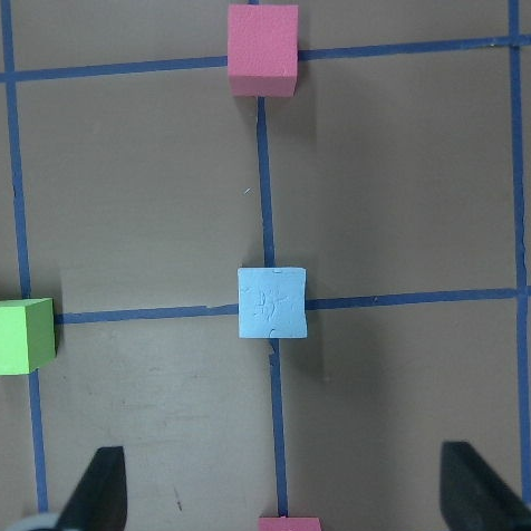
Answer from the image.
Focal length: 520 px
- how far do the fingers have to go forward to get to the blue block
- 28.8 centimeters
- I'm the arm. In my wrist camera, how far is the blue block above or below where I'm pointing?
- 0.5 centimeters up
